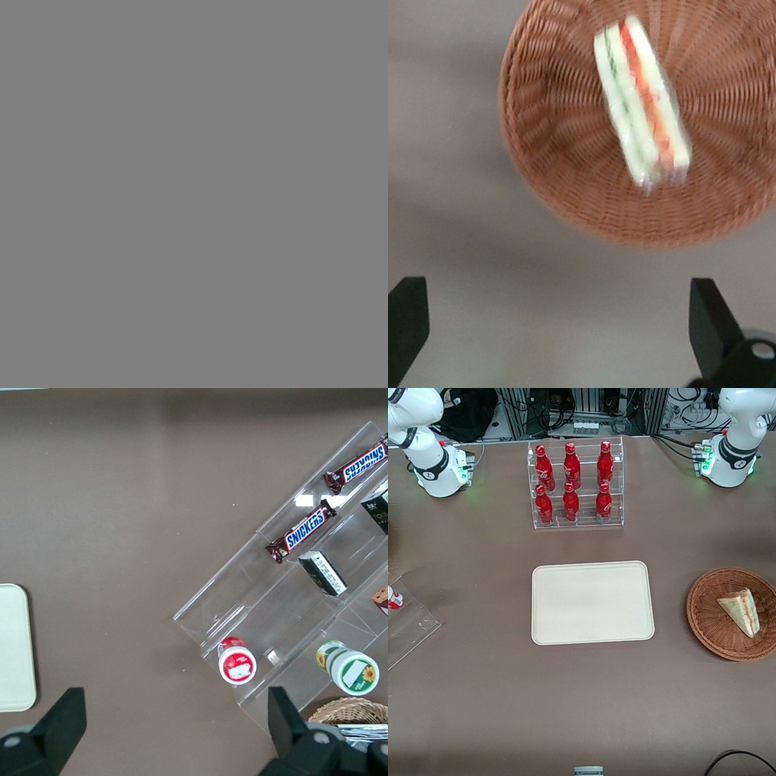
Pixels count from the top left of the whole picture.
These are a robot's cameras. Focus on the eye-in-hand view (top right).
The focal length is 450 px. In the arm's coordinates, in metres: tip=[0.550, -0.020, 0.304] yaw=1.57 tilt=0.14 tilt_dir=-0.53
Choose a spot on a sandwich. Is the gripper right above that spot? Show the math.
Sandwich: at (641, 101)
Spot straight below the gripper: (602, 108)
Error right in the picture ≈ 0.035 m
Error up in the picture ≈ 0.023 m
Picture right, in the arm's axes = (cos(yaw), sin(yaw)) = (cos(1.57), sin(1.57)) = (0.001, 1.000)
Picture up, in the arm's axes = (-sin(yaw), cos(yaw)) = (-1.000, 0.001)
Move = error right × picture right + error up × picture up = 0.035 × (0.001, 1.000) + 0.023 × (-1.000, 0.001) = (-0.023, 0.035) m
New position = tip + move = (0.550, -0.020) + (-0.023, 0.035) = (0.527, 0.015) m
Length of the move = √((-0.023)² + 0.035²) = 0.042 m
Lined up (within 0.02 m)? 0.042 ≥ 0.02, so no
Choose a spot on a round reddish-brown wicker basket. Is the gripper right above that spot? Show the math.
Round reddish-brown wicker basket: at (740, 90)
Spot straight below the gripper: (602, 108)
Error right in the picture ≈ 0.135 m
Error up in the picture ≈ 0.019 m
Picture right, in the arm's axes = (cos(yaw), sin(yaw)) = (cos(1.57), sin(1.57)) = (0.001, 1.000)
Picture up, in the arm's axes = (-sin(yaw), cos(yaw)) = (-1.000, 0.001)
Move = error right × picture right + error up × picture up = 0.135 × (0.001, 1.000) + 0.019 × (-1.000, 0.001) = (-0.019, 0.135) m
New position = tip + move = (0.550, -0.020) + (-0.019, 0.135) = (0.531, 0.115) m
Length of the move = √((-0.019)² + 0.135²) = 0.136 m
Lined up (within 0.02 m)? 0.136 ≥ 0.02, so no
